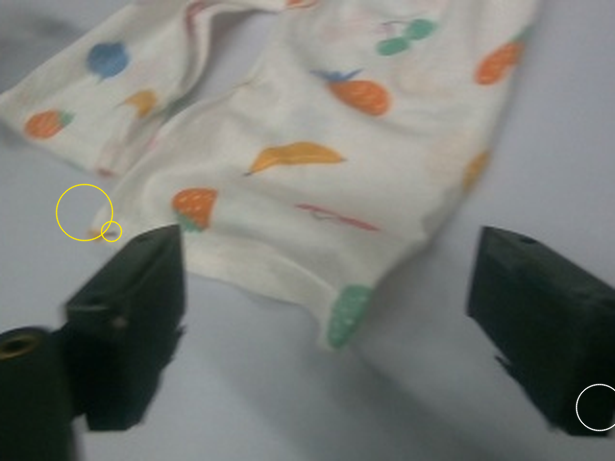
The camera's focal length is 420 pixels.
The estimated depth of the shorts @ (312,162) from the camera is nineteen centimetres.
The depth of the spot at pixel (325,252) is fourteen centimetres.
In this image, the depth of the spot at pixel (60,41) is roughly thirty-one centimetres.
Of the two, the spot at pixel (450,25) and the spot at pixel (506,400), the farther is the spot at pixel (450,25).
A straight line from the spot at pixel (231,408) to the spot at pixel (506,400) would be nine centimetres long.
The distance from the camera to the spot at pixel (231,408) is fifteen centimetres.
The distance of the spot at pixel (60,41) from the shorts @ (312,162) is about twenty-six centimetres.
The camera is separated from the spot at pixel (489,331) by nine centimetres.
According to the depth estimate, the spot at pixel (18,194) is twenty-four centimetres from the camera.
